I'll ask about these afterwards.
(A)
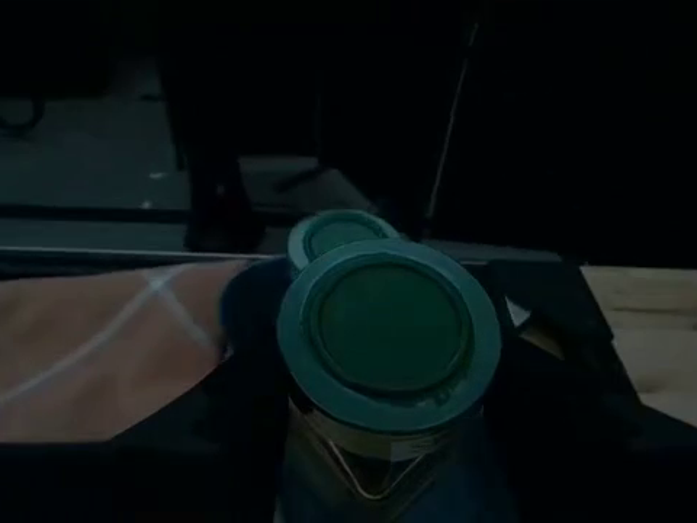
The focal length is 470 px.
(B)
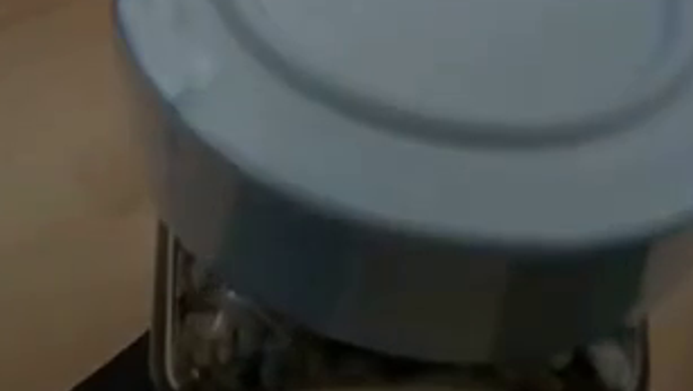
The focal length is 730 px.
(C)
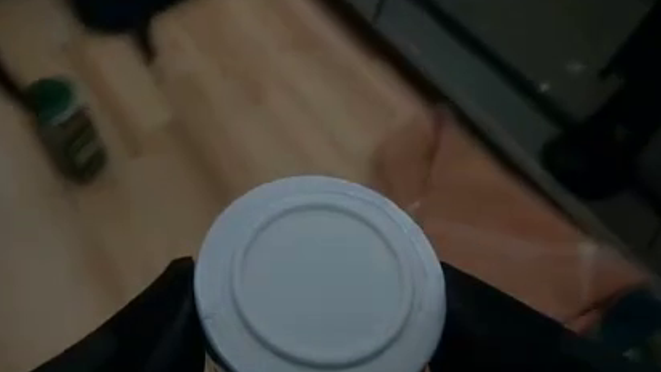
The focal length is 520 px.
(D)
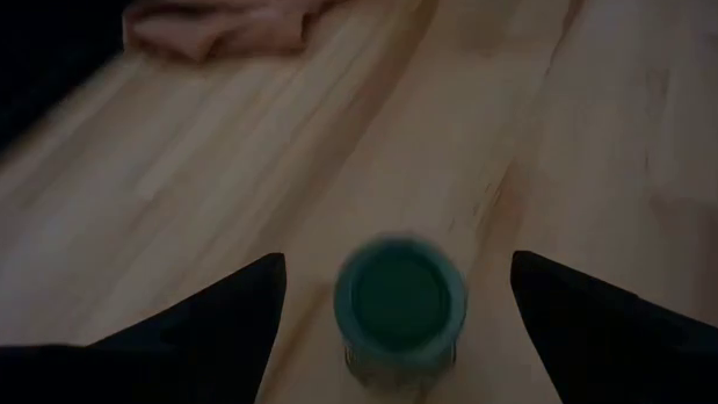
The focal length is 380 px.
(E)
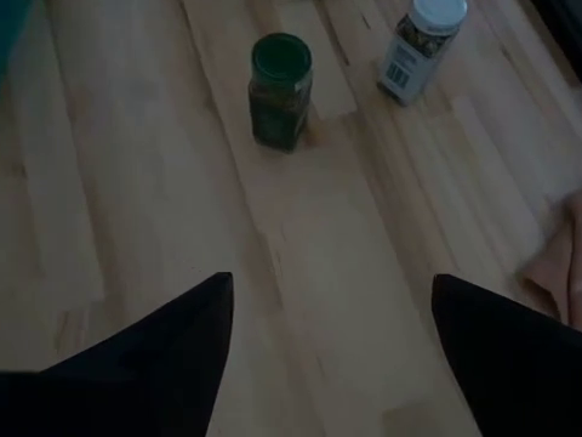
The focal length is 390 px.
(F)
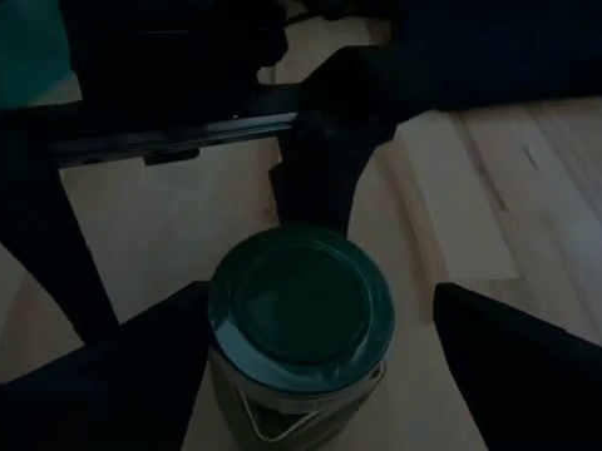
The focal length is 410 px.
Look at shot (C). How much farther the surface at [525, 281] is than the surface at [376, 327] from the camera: 0.402 m.
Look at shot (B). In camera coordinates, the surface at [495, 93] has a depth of 0.046 m.
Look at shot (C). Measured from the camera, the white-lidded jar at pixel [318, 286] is 0.093 m away.
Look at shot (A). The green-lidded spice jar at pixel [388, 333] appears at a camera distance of 0.091 m.
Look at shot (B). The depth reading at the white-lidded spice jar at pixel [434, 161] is 0.044 m.
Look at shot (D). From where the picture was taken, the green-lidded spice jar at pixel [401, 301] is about 0.127 m away.
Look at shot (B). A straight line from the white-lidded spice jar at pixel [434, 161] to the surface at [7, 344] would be 0.120 m long.
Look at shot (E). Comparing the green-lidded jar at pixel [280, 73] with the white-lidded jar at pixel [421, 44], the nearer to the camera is the green-lidded jar.
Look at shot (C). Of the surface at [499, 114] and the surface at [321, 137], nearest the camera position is the surface at [321, 137].
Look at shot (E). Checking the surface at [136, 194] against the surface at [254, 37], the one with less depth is the surface at [136, 194].
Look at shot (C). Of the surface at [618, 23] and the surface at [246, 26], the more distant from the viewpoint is the surface at [618, 23].
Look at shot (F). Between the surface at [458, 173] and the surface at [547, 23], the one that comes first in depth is the surface at [458, 173].
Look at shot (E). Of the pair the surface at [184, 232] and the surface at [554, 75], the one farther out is the surface at [554, 75].
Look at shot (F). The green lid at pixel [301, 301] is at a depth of 0.097 m.
